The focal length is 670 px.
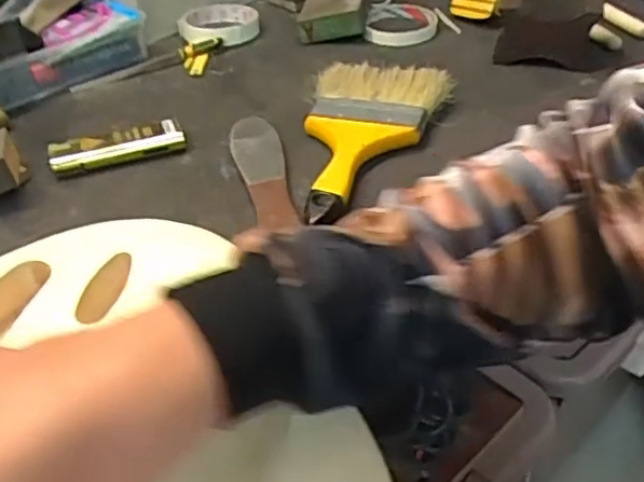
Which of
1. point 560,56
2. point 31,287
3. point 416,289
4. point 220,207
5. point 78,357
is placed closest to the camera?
point 78,357

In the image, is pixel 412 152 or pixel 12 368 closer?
pixel 12 368

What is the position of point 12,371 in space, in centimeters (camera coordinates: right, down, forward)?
(-12.3, 5.2, 26.6)

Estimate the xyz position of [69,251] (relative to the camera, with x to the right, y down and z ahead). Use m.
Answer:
(-0.159, 0.007, 0.422)

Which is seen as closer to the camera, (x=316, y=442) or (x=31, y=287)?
(x=316, y=442)

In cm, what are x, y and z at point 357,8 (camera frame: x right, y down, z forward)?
(3.7, -24.3, 70.2)

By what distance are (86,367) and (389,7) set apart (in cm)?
61.6

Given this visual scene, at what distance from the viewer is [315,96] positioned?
1.987 feet

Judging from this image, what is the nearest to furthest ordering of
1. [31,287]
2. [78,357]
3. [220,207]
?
[78,357]
[31,287]
[220,207]

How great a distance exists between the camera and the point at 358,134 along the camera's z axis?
53.4 cm

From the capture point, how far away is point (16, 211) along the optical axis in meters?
0.511

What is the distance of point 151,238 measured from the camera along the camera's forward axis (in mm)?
414

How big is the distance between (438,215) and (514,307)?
0.057m

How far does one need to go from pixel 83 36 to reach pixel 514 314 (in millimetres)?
528

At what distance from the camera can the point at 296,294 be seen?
0.868ft

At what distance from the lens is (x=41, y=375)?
0.259 meters

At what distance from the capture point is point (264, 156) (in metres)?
0.538

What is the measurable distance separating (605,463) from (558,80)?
2.467 ft

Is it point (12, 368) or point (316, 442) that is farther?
point (316, 442)

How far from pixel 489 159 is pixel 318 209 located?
154mm

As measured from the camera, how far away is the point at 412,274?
0.294 meters

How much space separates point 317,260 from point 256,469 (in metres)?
0.097

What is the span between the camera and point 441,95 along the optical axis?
59.5cm
